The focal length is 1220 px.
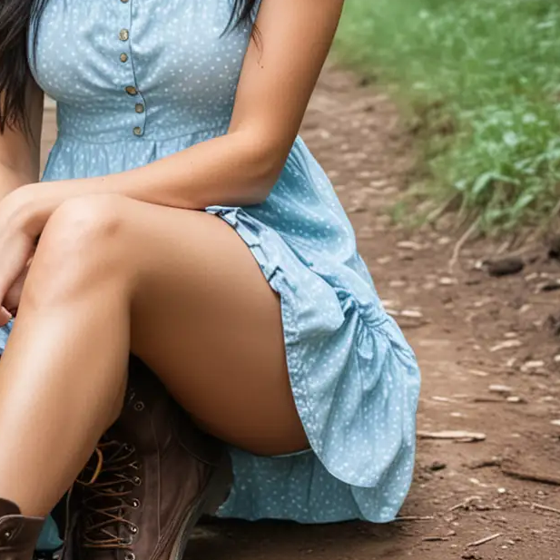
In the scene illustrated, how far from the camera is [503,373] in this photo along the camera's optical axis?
333 cm

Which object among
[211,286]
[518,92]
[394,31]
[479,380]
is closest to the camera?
[211,286]

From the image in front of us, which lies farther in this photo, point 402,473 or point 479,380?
point 479,380

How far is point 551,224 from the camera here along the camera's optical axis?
13.2 feet

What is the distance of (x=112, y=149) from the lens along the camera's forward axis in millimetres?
2352

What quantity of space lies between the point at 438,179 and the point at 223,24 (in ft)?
8.91

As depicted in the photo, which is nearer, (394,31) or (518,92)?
(518,92)

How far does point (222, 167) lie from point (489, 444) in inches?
42.0

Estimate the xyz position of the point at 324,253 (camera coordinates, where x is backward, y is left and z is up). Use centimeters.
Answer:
(-236, -8, 5)

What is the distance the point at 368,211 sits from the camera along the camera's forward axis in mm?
5015

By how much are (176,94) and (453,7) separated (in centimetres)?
582

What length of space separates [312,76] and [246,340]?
0.50 metres

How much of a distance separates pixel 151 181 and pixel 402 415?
666 mm

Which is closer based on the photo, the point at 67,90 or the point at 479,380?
the point at 67,90

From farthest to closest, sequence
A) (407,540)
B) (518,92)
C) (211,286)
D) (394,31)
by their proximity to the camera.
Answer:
(394,31) → (518,92) → (407,540) → (211,286)

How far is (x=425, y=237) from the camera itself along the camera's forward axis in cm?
455

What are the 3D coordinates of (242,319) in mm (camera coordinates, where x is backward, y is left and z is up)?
(-2071, 64, -66)

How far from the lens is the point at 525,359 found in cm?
341

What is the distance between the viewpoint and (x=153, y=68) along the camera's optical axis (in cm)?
226

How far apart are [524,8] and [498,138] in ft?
7.26

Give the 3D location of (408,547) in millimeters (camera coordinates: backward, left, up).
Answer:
(-2356, -236, -494)

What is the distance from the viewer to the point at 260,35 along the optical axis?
2.20 meters

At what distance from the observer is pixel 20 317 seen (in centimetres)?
183
